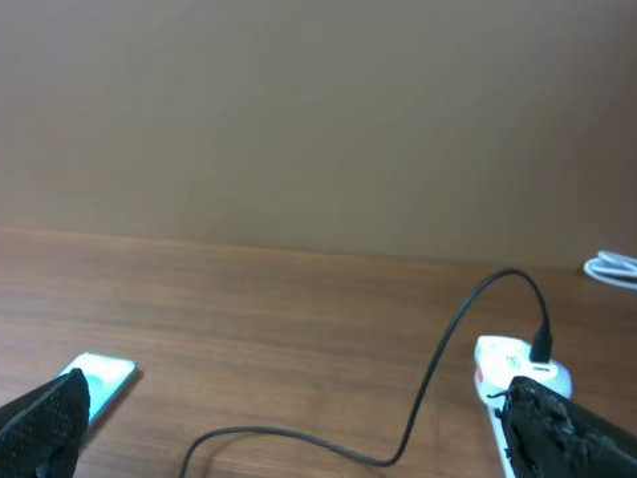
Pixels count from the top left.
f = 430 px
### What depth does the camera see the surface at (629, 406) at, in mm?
It's roughly 406 millimeters from the lens.

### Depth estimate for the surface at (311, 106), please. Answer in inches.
That's 23.2 inches.

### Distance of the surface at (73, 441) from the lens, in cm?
The camera is 8.7 centimeters from the surface at (73, 441).

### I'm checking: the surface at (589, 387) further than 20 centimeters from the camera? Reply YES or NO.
YES

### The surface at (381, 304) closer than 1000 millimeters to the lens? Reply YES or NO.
YES

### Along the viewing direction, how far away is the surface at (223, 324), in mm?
Somewhere near 499 millimeters.

